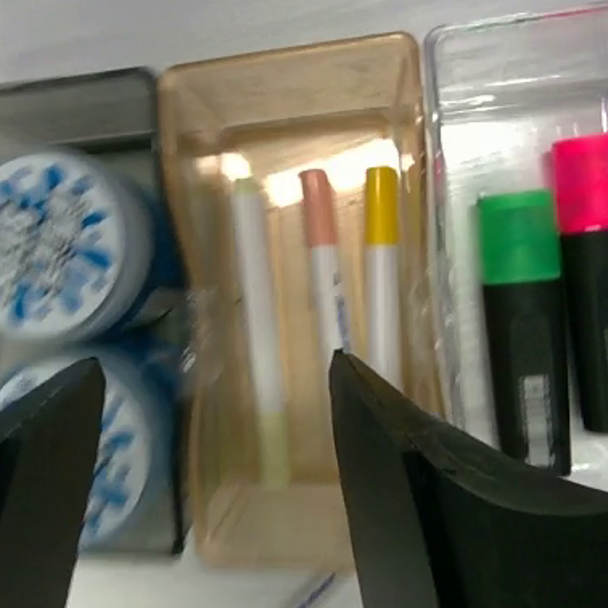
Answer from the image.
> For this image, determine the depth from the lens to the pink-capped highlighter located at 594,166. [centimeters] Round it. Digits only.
22
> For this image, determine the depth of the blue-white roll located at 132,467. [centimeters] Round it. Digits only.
19
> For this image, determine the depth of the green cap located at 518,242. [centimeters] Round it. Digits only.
22
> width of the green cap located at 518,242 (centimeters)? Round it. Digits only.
3
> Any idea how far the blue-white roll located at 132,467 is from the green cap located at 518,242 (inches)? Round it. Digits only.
6
